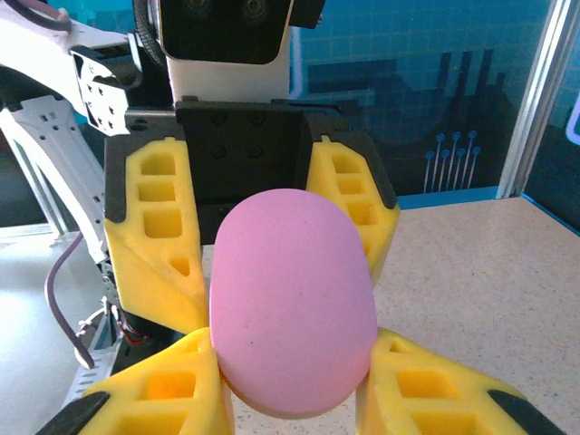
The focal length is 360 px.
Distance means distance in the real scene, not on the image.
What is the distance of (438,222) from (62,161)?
652mm

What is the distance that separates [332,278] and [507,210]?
802 mm

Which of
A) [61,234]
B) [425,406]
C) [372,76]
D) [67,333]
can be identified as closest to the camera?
[425,406]

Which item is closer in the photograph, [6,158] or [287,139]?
[287,139]

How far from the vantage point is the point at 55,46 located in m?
0.280

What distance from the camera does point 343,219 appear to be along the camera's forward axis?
98 mm

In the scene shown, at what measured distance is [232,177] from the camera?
0.157 meters

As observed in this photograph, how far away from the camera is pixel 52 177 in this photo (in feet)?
1.331

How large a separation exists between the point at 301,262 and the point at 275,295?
11mm

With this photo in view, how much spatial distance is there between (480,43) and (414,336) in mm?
580

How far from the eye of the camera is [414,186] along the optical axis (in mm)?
837

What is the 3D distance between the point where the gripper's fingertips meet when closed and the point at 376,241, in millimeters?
44

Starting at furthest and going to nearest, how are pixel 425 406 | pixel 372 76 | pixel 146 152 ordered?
pixel 372 76
pixel 146 152
pixel 425 406

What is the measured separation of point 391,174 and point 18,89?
684 millimetres

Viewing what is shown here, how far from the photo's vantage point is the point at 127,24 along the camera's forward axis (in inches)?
23.56

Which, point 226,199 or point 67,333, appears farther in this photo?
point 67,333

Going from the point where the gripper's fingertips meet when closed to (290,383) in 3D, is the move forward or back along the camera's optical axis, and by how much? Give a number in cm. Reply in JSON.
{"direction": "back", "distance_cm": 1.7}

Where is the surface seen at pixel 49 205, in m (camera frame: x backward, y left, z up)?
(-0.712, 0.490, 0.032)

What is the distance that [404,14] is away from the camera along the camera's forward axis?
0.645 metres

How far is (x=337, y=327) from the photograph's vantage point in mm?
82

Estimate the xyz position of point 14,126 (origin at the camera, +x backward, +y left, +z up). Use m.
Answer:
(-0.379, 0.298, 0.102)

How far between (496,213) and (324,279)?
781 mm

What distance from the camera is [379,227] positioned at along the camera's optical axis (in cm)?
11.8

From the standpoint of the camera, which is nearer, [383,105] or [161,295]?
[161,295]

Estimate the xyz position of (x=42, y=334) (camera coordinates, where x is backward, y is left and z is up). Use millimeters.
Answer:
(-528, 375, -171)

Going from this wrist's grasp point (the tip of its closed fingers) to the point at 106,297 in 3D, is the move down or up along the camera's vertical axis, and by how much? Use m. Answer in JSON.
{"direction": "down", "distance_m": 0.070}

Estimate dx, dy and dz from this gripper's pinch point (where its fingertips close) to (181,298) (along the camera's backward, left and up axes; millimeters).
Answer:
(-2, 31, 14)
